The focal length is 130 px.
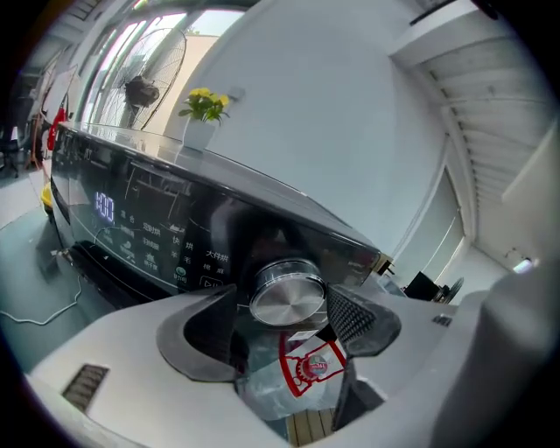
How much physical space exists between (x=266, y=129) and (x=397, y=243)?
1.66 meters

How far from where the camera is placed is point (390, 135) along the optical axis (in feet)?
2.50

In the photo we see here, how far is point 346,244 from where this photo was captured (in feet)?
0.40

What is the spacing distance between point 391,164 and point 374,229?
582mm

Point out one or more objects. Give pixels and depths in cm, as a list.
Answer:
- dial [286, 299]: 10.4 cm

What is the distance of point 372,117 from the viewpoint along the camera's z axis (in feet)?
2.31

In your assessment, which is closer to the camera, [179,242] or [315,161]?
[179,242]

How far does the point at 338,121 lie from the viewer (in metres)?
0.71

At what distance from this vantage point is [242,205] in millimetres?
79

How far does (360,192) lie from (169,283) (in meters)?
1.12

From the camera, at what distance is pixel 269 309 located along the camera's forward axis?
104 mm

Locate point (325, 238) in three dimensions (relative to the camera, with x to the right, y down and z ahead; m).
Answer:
(0.037, 0.014, 0.115)

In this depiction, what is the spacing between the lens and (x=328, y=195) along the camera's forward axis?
892mm

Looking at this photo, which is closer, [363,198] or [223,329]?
[223,329]

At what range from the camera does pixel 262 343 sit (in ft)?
0.48

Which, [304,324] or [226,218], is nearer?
[226,218]

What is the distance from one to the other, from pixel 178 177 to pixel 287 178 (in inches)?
31.08

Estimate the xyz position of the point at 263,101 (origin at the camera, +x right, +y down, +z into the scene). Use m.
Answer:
(-0.122, -0.739, 0.630)
